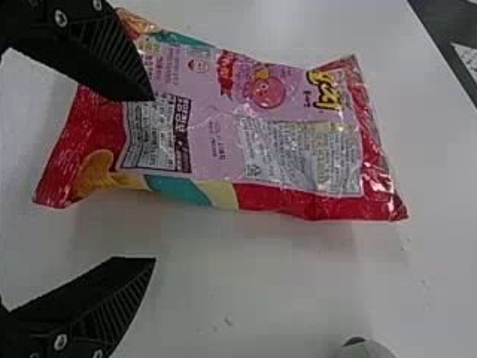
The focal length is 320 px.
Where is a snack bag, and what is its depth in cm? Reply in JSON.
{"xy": [252, 137], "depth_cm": 22.6}
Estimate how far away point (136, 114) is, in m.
0.195
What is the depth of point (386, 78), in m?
0.401
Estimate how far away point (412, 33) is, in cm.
49.4
